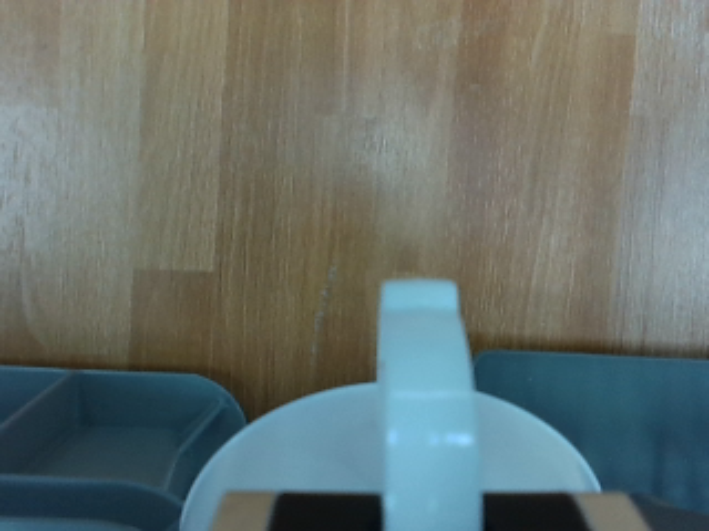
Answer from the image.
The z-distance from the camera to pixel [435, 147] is 24.5 cm.
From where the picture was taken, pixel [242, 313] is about 24.2 cm away.
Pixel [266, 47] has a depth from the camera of 23.6 cm.
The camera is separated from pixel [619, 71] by 25.0 cm.
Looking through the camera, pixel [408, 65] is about 24.2 cm away.
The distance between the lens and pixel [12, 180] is 23.0 cm.
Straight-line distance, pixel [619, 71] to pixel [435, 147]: 7.3 cm.
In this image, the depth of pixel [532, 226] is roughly 25.1 cm.
